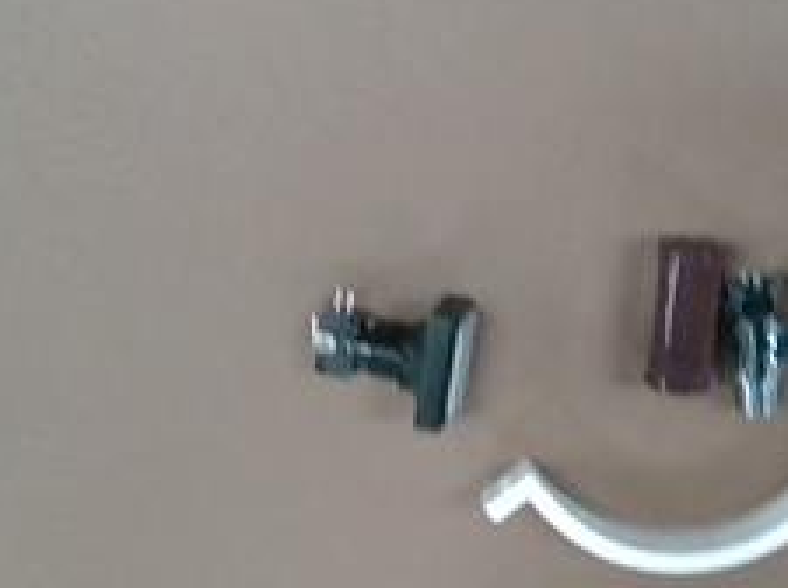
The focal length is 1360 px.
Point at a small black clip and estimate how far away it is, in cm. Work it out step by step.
Location: (351, 344)
Edges: (312, 358), (469, 363)
Apparent size = sqrt((469 - 312)^2 + (363 - 358)^2) = 157 px
Real size: about 6.5 cm
Distance = focal length * real size / apparent size = 1360 * 6.5 / 157 = 56.3 cm
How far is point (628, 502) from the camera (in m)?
0.597
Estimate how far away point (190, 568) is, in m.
0.598
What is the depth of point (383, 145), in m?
0.544
